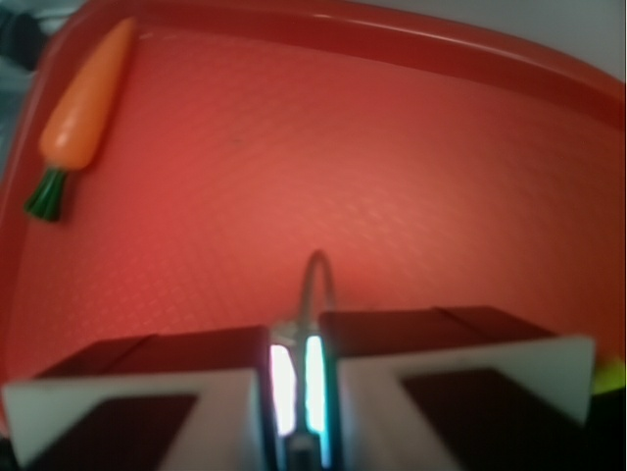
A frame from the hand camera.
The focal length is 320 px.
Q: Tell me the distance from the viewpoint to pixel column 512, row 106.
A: 14.6 centimeters
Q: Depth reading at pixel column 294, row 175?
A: 16.3 centimeters
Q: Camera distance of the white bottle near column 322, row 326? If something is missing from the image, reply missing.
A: missing
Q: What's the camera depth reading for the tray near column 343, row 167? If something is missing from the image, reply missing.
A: 15.9 centimeters
